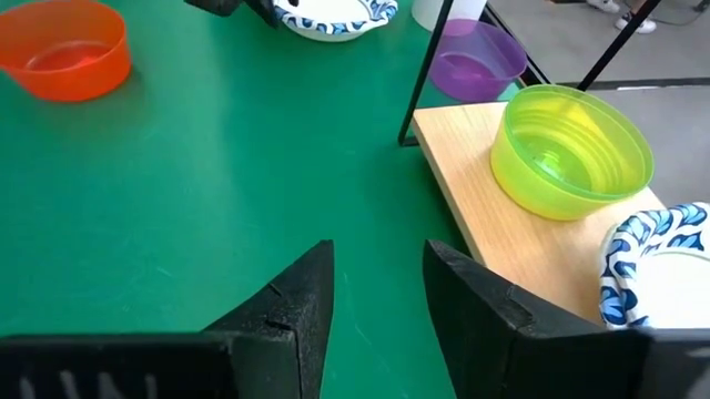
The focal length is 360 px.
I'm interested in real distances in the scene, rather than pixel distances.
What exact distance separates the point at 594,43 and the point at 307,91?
2123 mm

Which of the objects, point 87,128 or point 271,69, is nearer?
point 87,128

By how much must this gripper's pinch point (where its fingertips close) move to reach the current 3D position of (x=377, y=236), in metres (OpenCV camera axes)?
(0.005, 0.012, 0.194)

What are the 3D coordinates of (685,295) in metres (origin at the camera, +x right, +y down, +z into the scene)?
(0.229, 0.067, 0.253)

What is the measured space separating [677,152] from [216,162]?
212.4 centimetres

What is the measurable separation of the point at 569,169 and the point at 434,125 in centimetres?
12.0

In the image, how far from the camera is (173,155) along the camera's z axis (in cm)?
32.0

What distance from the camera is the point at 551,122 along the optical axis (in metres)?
0.32

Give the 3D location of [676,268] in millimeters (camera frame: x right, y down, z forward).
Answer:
(226, 49, 256)

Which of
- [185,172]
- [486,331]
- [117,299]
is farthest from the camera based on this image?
[185,172]

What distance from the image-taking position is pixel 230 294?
10.26 inches

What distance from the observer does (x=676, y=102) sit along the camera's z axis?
1.91 metres

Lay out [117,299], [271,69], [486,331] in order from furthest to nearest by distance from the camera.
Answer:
[271,69]
[117,299]
[486,331]

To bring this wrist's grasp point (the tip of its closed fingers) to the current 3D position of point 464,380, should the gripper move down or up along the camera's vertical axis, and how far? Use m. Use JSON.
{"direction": "down", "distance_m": 0.022}

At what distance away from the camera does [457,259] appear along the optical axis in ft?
0.30

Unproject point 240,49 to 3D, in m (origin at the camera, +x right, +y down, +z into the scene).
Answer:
(-0.135, -0.172, 0.412)

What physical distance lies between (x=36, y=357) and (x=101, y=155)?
0.34m

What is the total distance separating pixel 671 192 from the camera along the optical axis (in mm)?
1544

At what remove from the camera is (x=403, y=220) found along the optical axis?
0.32 metres

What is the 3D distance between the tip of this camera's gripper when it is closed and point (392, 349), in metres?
0.17

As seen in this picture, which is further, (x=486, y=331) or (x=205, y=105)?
(x=205, y=105)

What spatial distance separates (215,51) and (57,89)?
153mm

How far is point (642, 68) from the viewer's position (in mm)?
1981

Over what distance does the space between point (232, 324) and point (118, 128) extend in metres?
0.34

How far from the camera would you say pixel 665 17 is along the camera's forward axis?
233.8 cm

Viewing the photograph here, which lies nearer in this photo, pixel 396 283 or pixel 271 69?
pixel 396 283

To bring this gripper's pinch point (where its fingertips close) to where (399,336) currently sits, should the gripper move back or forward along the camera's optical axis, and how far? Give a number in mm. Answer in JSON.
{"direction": "forward", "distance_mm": 151}
